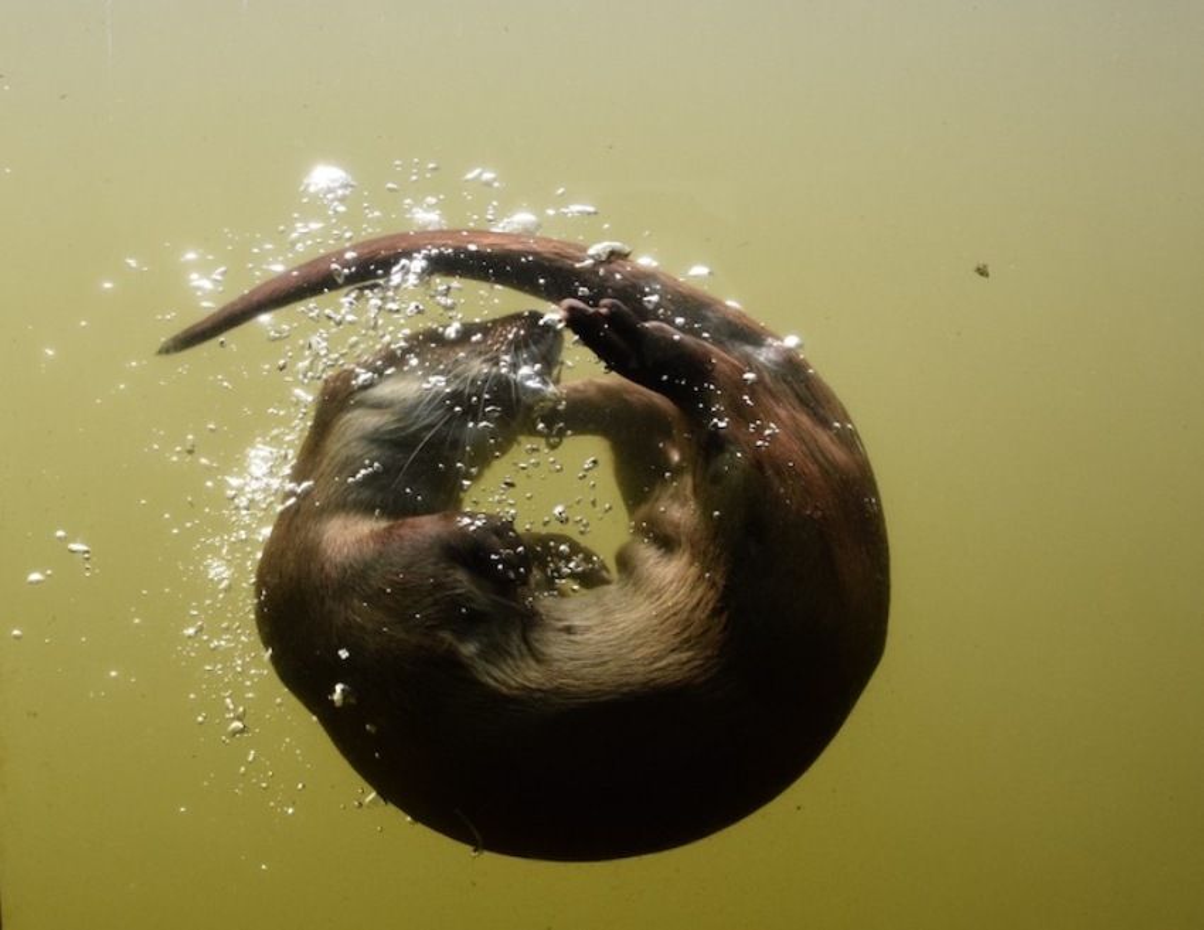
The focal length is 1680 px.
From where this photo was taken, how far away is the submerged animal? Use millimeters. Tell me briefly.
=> Depth: 1142 mm.
